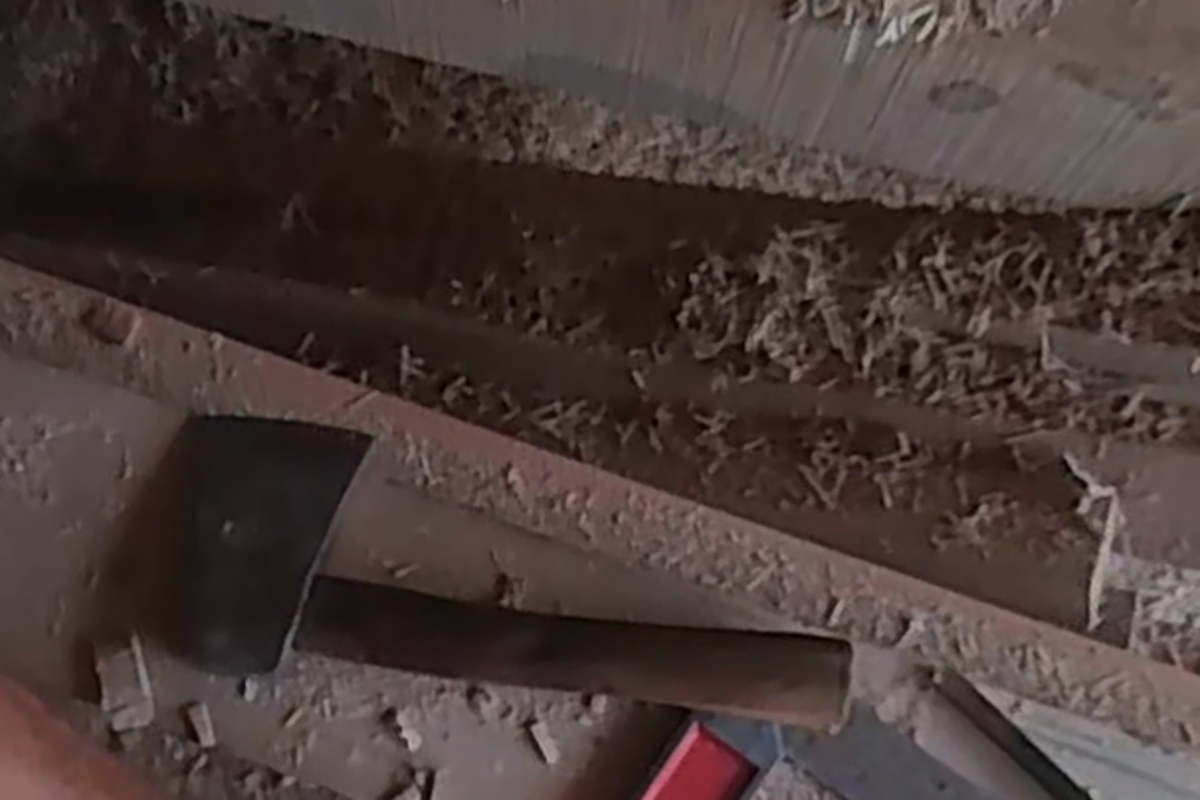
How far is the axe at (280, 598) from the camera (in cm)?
56.3
